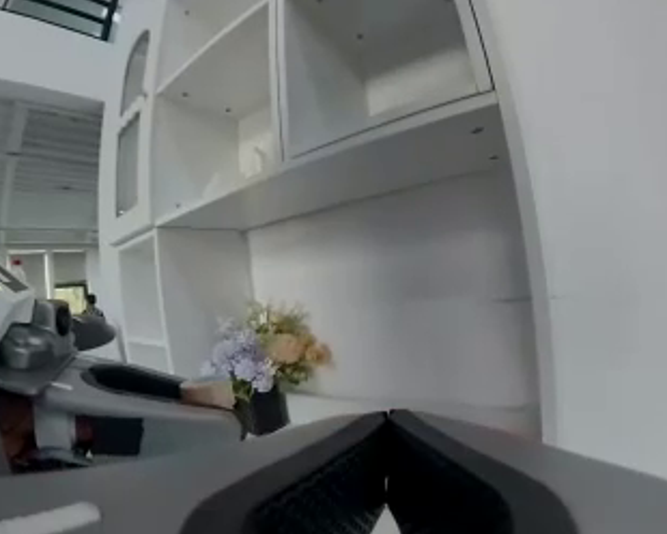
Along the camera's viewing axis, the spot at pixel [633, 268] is 36.5cm out.
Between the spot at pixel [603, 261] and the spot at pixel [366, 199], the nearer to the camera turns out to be the spot at pixel [603, 261].
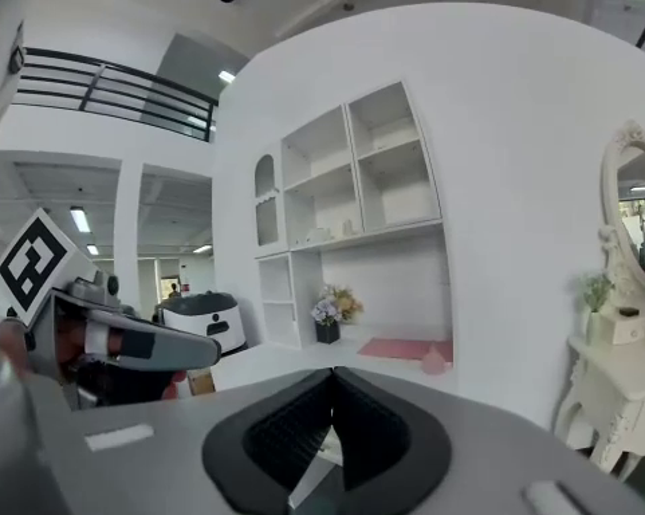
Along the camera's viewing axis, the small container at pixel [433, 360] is 55.7cm out.
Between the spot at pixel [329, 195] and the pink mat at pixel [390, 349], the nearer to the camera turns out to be the pink mat at pixel [390, 349].
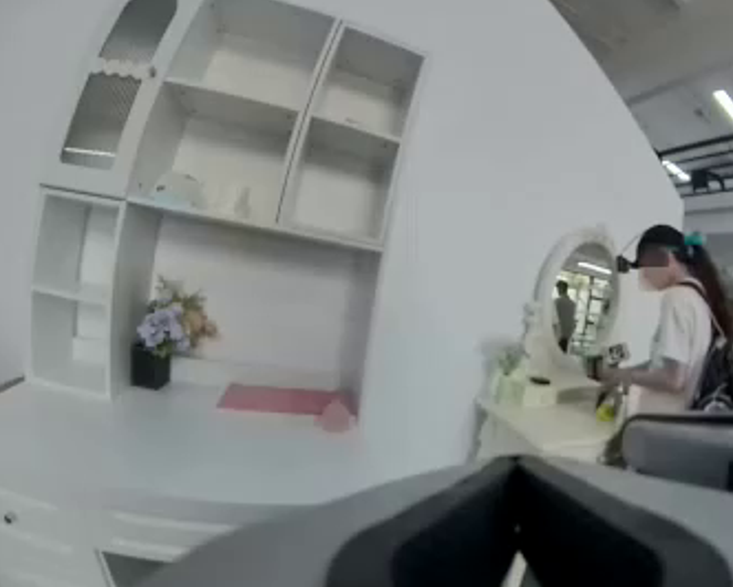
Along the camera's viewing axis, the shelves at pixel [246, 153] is 110.7cm out.
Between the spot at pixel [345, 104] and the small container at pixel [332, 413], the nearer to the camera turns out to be the small container at pixel [332, 413].
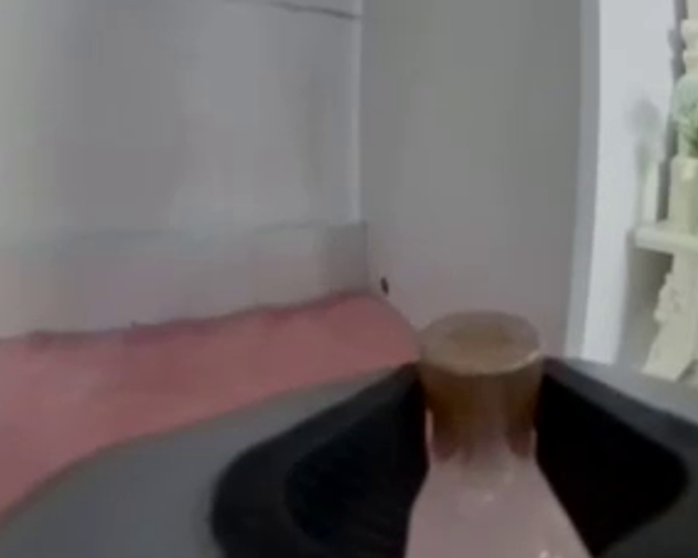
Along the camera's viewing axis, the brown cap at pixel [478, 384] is 9.7cm out.
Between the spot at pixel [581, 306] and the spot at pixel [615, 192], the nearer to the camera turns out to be the spot at pixel [581, 306].
